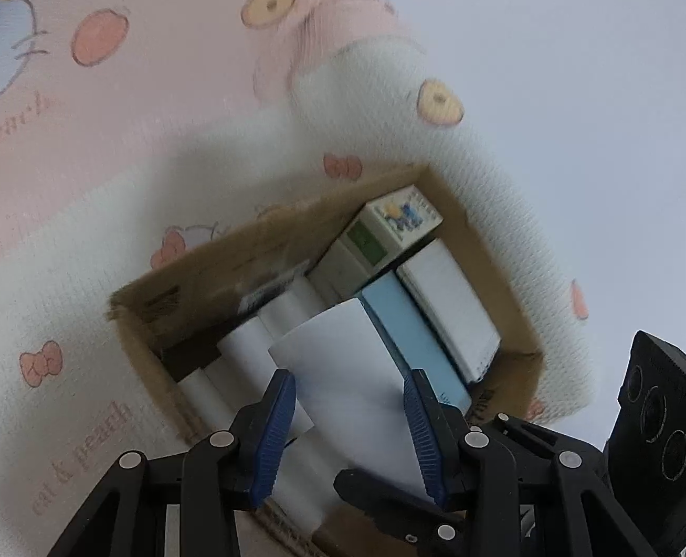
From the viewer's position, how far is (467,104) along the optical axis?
29.3 cm

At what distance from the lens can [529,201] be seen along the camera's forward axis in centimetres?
28.8

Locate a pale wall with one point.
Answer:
[599, 78]

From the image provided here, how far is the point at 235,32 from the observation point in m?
0.307

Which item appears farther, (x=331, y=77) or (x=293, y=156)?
(x=293, y=156)

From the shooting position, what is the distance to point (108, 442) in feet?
0.693

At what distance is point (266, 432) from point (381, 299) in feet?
0.656

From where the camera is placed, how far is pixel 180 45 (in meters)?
0.273

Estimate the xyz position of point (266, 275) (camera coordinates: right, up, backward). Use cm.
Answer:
(-5.9, 0.3, -24.6)

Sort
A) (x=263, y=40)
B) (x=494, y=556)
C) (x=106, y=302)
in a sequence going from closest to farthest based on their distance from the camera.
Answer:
(x=494, y=556) < (x=106, y=302) < (x=263, y=40)

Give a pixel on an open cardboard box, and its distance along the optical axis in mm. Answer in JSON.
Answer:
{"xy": [471, 224], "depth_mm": 303}

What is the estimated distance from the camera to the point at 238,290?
0.229 m

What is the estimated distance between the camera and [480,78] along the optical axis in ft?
0.986

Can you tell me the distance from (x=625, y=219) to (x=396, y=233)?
1.020 feet

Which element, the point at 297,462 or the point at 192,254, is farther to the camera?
the point at 297,462

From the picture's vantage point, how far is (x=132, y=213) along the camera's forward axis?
30.5cm

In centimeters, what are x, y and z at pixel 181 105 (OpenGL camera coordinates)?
(-21.0, 22.5, -33.5)

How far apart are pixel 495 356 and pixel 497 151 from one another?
22.7 centimetres

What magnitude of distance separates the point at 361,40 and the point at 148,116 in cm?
26.6
